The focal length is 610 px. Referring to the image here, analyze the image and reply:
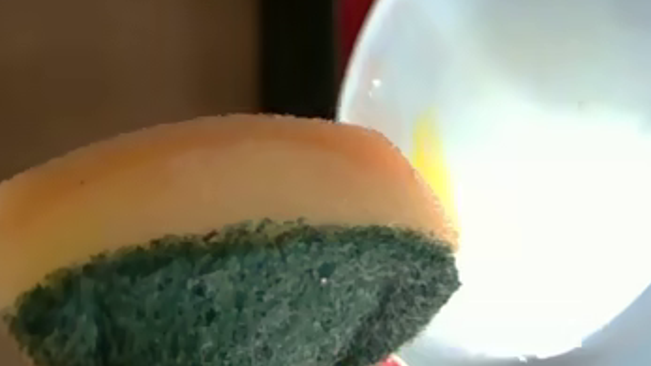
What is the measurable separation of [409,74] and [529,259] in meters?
0.085

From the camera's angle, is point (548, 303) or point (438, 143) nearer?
point (438, 143)

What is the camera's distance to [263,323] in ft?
0.229

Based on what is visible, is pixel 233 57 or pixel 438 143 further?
pixel 438 143

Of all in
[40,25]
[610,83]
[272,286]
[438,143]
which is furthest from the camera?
[610,83]

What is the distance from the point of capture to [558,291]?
0.245m

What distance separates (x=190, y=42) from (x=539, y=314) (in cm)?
16.4

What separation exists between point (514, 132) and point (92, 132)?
0.144 m

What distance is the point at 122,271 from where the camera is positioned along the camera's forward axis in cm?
6.2

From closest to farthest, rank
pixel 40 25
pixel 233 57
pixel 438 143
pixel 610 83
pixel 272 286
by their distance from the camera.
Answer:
pixel 272 286 < pixel 40 25 < pixel 233 57 < pixel 438 143 < pixel 610 83

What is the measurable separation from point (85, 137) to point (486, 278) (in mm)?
149

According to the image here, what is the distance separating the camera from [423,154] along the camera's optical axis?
0.699 feet

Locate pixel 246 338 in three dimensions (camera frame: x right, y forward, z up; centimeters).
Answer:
(-0.9, 6.9, -1.8)

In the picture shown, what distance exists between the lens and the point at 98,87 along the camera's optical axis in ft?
0.558

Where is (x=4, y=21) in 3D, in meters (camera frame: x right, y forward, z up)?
(-0.089, 0.158, 0.045)

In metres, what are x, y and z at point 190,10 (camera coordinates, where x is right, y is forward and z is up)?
(-0.040, 0.177, 0.051)

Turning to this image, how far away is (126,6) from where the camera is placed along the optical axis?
170 millimetres

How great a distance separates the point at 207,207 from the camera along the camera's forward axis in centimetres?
6.5

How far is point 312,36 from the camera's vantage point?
0.169 m

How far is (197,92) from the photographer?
18.1cm

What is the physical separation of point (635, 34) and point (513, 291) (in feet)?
0.333

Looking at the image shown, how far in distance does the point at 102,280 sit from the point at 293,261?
2.1cm

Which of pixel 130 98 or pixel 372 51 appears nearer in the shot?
pixel 130 98
